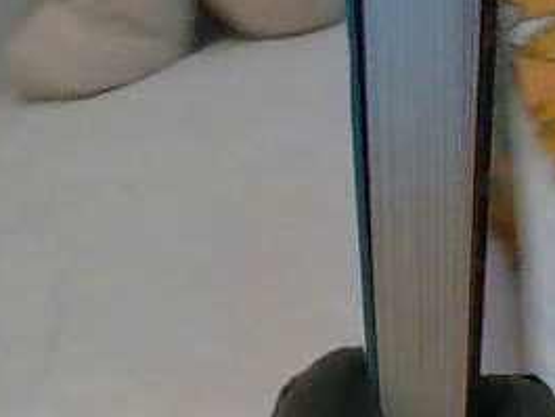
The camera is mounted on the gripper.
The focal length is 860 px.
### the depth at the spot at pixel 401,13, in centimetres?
About 7.2 cm.

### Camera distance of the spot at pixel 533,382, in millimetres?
Around 81 mm.

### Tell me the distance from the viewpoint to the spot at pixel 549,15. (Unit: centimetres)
The camera is 89.2 cm from the spot at pixel 549,15.

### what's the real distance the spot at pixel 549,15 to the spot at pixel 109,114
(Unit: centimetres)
I get 48.7 cm.

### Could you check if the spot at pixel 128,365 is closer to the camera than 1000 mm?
yep

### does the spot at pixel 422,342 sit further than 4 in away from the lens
nope

